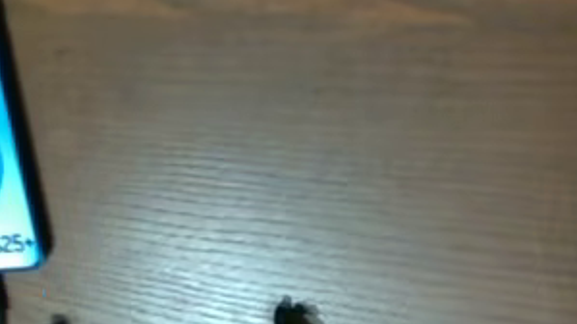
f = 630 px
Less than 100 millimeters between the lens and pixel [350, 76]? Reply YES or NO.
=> NO
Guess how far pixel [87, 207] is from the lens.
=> About 270 millimeters
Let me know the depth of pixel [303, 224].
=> About 260 millimeters
